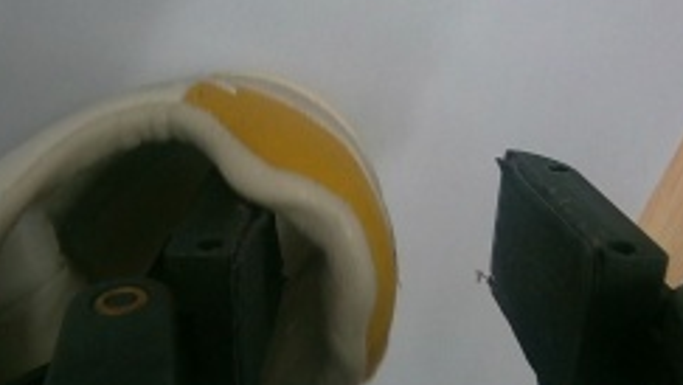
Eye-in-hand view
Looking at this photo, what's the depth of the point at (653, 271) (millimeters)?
73 millimeters

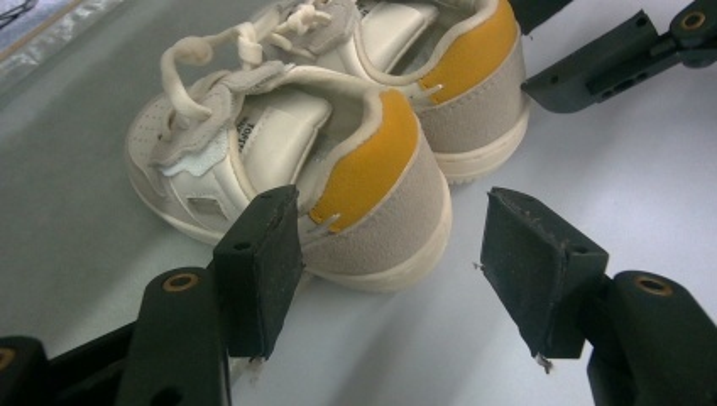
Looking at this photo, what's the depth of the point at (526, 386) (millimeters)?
139 millimeters

